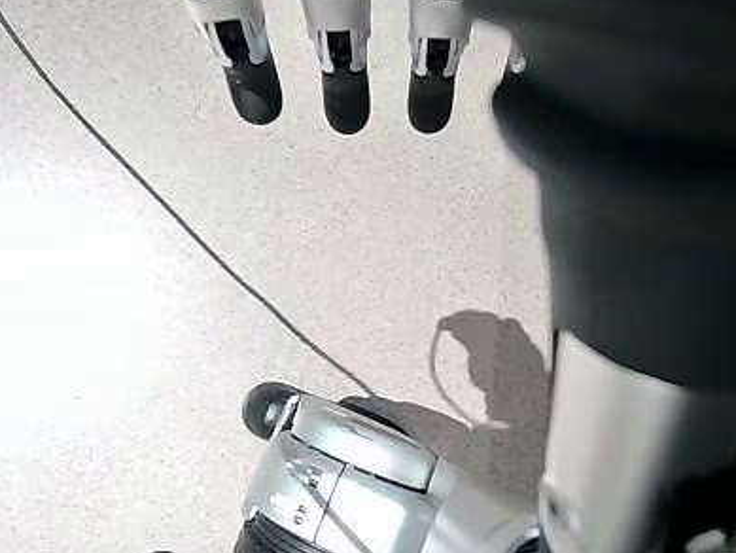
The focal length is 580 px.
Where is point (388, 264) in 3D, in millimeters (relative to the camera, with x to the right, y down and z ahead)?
(25, -16, 687)

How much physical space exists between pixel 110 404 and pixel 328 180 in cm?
33.3

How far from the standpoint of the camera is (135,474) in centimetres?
56.7

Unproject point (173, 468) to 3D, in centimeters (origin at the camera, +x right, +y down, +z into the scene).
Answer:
(-19.1, 18.8, 57.7)

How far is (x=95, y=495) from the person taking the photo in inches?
21.87

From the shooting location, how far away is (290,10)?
723mm

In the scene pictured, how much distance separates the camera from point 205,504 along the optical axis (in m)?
0.577

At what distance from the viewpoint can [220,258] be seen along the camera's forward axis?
0.634 m

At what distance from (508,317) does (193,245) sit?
14.88 inches

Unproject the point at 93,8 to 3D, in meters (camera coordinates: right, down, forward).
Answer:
(-0.301, -0.294, 0.656)

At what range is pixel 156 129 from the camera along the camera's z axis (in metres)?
0.644

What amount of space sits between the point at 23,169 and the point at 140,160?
0.111m

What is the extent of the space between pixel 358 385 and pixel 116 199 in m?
0.325

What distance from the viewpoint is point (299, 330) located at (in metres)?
0.641

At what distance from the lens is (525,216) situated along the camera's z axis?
2.457ft

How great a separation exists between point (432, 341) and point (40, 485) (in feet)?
1.369

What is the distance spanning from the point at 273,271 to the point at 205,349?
0.110 meters

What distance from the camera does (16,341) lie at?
571mm
